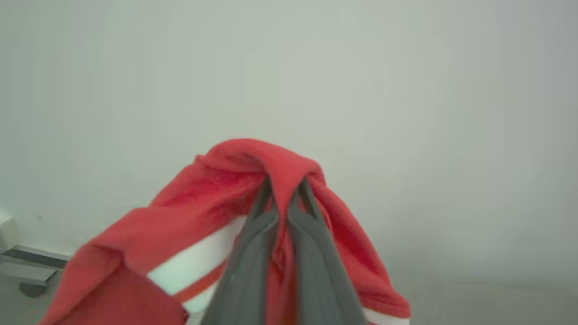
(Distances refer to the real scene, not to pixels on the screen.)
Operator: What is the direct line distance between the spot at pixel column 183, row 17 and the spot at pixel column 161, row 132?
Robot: 23.5 cm
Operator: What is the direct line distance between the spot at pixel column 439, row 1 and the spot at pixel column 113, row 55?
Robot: 60.6 cm
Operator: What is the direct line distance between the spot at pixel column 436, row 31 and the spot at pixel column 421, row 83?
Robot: 8.6 cm
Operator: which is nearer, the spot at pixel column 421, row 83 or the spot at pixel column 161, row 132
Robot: the spot at pixel column 421, row 83
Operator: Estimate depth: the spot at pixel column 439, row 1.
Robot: 42.1 cm
